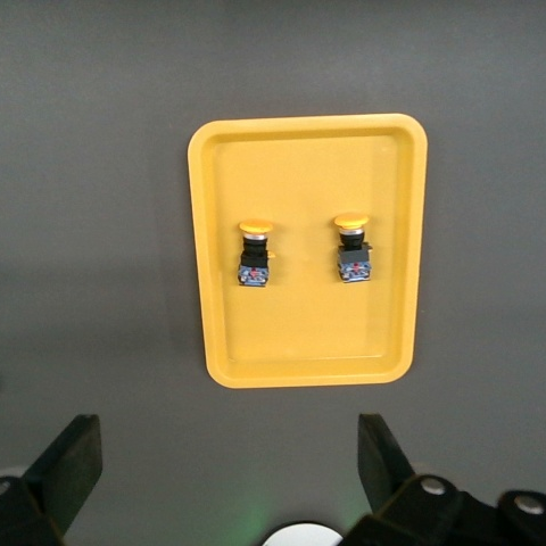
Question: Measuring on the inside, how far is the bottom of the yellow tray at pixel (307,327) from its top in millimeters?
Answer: about 29 millimetres

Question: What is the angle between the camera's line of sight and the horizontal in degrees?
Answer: about 72°

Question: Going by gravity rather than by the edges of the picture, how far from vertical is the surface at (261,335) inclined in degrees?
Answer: about 89°

